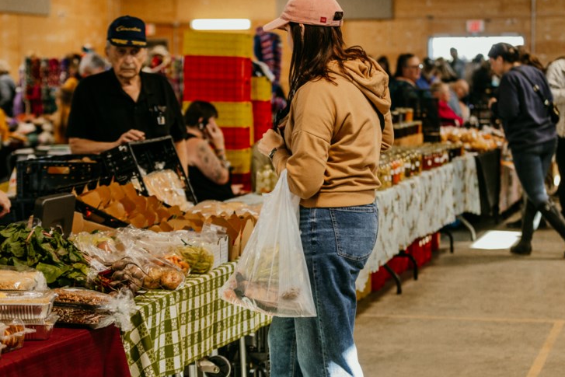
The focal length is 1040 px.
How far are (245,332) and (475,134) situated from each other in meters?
5.83

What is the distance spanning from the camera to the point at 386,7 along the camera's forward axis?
60.6 ft

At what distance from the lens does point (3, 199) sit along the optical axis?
352 cm

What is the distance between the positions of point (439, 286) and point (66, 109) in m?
5.07

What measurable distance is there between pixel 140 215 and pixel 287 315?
1261 millimetres

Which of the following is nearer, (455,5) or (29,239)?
(29,239)

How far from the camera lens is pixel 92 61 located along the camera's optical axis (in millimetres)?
9608

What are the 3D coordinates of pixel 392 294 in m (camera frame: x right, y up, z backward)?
(0.71, -0.68, -6.60)

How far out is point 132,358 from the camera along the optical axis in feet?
9.88

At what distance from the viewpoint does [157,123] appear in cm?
496

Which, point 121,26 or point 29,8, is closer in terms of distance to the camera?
point 121,26

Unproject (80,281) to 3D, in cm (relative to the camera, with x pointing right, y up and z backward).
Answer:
(-59, -27, -302)

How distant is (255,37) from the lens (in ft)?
33.7

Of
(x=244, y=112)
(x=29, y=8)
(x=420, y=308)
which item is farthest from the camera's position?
(x=29, y=8)

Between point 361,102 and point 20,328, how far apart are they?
1118mm

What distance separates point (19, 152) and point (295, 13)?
5.08m

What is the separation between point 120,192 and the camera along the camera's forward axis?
4148mm

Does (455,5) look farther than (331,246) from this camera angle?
Yes

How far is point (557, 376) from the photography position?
4.68m

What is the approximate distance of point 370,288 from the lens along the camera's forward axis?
21.6 ft

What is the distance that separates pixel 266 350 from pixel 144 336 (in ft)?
4.30

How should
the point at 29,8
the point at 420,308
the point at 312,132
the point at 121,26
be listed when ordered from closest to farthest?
the point at 312,132 → the point at 121,26 → the point at 420,308 → the point at 29,8

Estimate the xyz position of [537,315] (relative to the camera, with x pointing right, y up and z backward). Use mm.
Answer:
(1466, -733, -5918)
